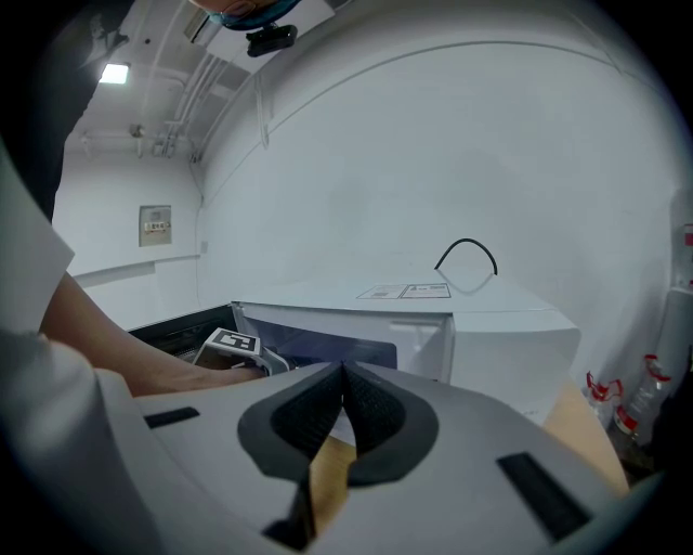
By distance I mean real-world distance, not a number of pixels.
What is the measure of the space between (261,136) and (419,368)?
159.3 cm

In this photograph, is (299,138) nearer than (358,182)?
No

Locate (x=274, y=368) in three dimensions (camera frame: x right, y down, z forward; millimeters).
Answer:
(-87, 107, 172)

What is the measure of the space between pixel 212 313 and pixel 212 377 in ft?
0.49

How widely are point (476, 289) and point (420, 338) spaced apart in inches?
3.35

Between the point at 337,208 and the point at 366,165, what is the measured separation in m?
0.24

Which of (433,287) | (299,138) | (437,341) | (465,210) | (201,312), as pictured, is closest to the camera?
(437,341)

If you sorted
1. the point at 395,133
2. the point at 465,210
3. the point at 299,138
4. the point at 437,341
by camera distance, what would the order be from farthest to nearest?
the point at 299,138 > the point at 395,133 > the point at 465,210 > the point at 437,341

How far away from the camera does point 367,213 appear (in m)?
0.67

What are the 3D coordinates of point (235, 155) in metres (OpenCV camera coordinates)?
(-1.071, -1.176, 1.170)

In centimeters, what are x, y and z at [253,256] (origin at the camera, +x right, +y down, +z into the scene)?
(-70.4, -16.4, 113.3)

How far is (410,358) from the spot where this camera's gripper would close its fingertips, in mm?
62

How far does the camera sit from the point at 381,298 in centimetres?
15.5

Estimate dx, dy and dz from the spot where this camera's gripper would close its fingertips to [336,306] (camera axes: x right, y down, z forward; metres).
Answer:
(-0.004, -0.026, 0.050)

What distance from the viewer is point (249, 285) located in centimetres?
122.7

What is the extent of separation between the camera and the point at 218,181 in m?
1.40

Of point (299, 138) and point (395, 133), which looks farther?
point (299, 138)

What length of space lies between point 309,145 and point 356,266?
0.73 metres

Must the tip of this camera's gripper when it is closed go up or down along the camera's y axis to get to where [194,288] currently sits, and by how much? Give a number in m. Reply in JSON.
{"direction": "down", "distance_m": 0.090}

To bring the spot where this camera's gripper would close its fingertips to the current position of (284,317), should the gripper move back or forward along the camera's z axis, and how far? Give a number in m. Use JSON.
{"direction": "forward", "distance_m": 0.091}

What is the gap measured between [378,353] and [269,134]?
1.51 metres

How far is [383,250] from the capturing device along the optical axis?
65.9 cm

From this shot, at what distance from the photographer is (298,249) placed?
2.930 ft

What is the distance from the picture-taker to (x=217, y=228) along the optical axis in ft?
4.82

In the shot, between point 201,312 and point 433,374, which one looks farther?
point 201,312

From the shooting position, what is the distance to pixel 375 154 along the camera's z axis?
0.60 metres

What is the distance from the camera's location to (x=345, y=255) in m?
0.75
